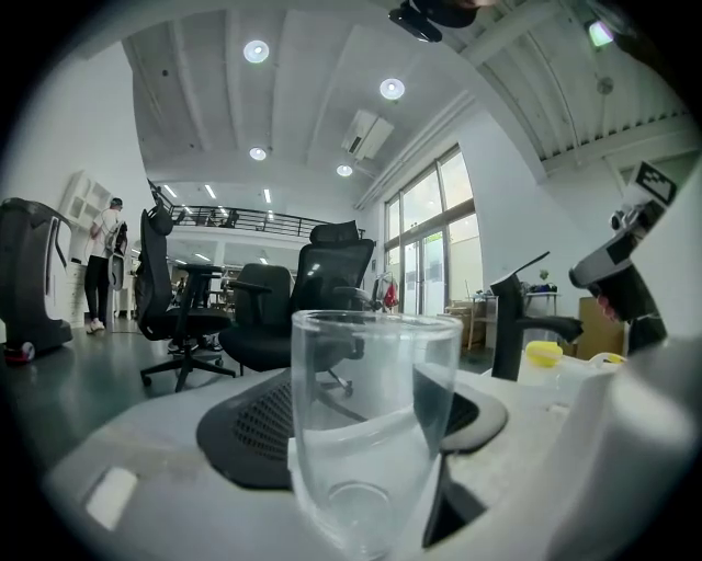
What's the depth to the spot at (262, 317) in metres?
0.84

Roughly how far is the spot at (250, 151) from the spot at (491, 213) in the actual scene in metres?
6.13

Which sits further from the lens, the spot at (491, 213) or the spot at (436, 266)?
spot at (436, 266)

